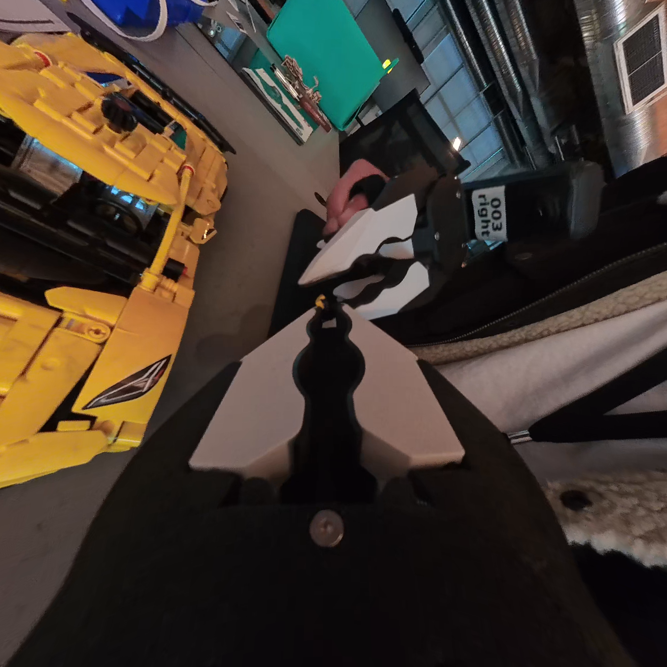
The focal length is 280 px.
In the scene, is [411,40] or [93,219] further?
[411,40]

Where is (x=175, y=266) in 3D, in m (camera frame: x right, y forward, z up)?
(-0.075, 0.133, 0.032)

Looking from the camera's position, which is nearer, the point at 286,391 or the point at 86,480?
the point at 286,391

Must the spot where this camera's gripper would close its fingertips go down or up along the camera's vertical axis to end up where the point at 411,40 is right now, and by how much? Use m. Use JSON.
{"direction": "up", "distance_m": 5.172}

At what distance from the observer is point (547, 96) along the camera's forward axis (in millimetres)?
4496

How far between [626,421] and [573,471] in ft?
0.160

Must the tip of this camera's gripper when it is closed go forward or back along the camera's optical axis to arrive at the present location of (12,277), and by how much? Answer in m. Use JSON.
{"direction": "back", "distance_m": 0.059}

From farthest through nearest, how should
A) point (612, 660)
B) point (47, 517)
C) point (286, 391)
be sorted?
point (47, 517) → point (286, 391) → point (612, 660)

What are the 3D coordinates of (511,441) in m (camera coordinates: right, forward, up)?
(0.129, 0.202, -0.078)

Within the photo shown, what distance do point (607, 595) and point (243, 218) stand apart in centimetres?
38.1

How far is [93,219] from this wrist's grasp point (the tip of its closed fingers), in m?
0.108

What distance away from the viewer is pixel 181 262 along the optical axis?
0.140m

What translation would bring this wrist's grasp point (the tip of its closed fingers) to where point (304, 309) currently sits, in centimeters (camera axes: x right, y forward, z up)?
(-2.9, 12.6, 1.0)

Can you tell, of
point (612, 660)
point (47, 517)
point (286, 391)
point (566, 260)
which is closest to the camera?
point (612, 660)

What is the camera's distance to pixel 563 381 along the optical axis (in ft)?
0.654

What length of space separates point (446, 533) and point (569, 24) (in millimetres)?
6237

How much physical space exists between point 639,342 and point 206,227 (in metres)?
0.286

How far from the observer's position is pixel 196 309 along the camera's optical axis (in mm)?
202

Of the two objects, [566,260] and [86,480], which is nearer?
[86,480]

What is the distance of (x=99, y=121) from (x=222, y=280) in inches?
5.15

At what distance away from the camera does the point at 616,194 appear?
0.948 feet

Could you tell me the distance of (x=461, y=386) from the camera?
23.6cm

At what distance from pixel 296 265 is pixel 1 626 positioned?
0.298 meters

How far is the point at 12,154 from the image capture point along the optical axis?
10.8cm

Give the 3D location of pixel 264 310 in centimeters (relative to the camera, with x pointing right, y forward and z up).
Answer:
(-6.4, 25.9, 2.1)

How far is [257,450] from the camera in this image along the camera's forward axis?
0.067 metres

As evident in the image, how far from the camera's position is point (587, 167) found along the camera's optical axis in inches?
5.93
